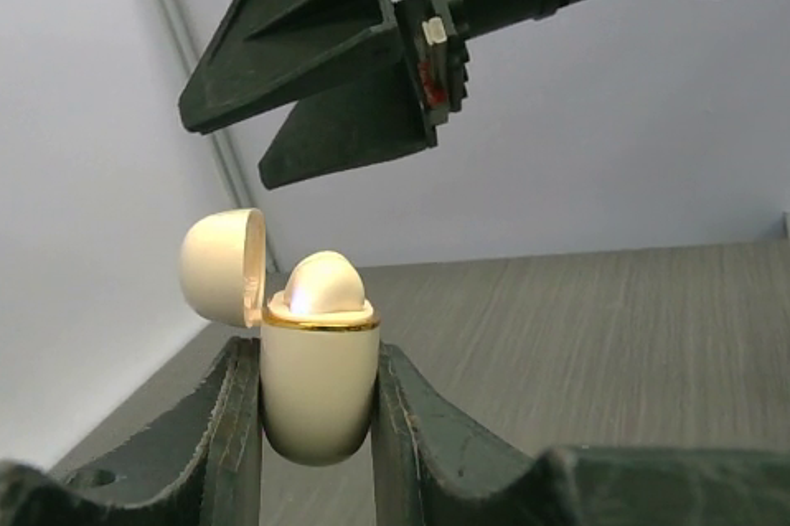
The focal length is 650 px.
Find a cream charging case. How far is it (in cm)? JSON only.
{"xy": [319, 327], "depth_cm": 11.1}
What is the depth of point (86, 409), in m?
0.81
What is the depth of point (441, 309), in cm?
76.9
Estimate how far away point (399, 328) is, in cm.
75.8
